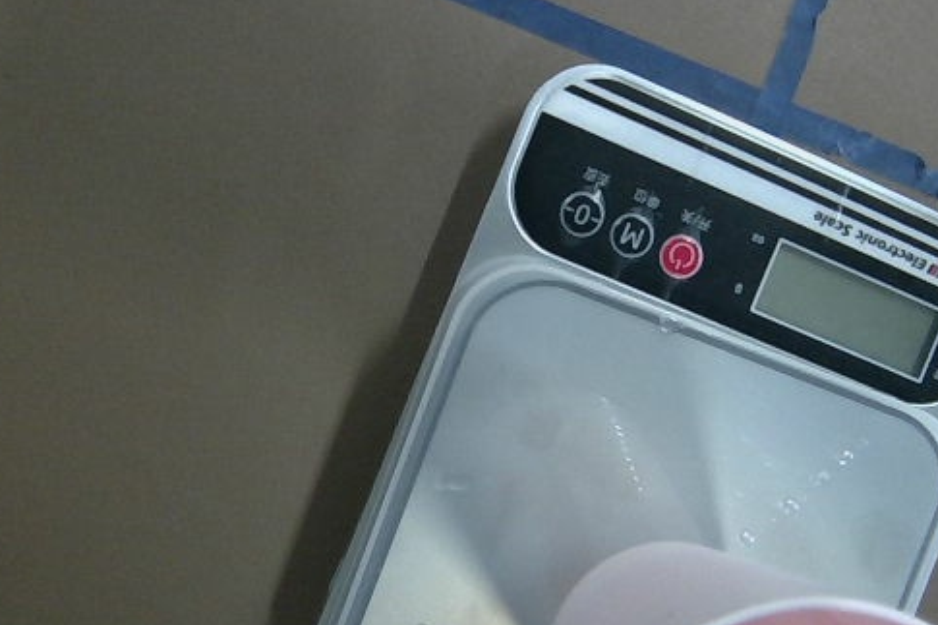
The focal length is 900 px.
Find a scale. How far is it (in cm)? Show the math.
Position in the image: (710, 339)
Endpoints: (410, 397), (915, 603)
Apparent size = √((915 − 410)² + (603 − 397)²) = 545 px
True size ≈ 14.8 cm
Distance from the camera = focal length × true size / apparent size = 900 × 14.8 / 545 = 24.4 cm
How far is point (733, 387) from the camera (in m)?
0.231
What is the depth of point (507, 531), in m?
0.229
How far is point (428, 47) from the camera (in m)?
0.247
